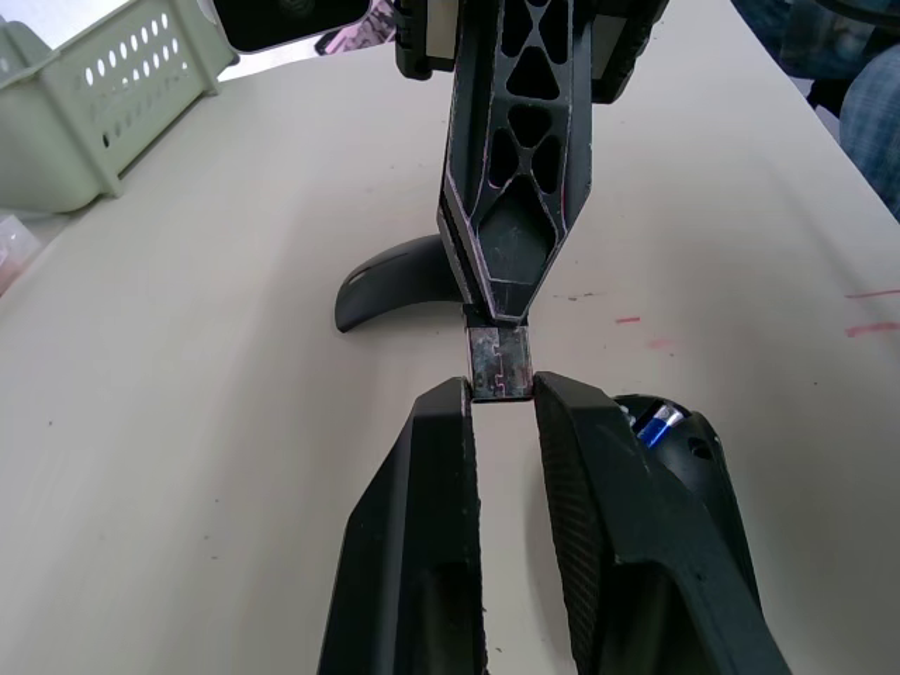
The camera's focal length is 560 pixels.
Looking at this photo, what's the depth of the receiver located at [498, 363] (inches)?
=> 3.9in
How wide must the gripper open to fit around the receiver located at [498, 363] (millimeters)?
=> 11mm
